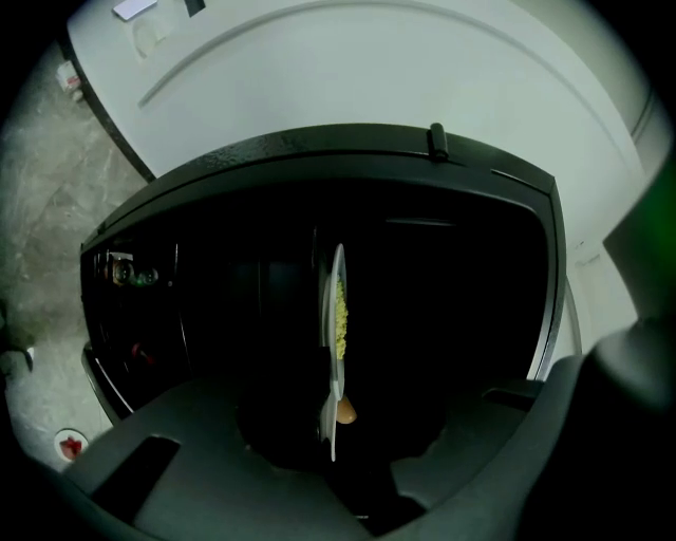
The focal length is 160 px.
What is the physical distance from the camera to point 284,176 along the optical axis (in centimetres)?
6.2

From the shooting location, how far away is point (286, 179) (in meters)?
0.06

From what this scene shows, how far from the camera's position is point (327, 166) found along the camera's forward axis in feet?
0.19

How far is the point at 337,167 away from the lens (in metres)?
0.06

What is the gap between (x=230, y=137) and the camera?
35.0 centimetres
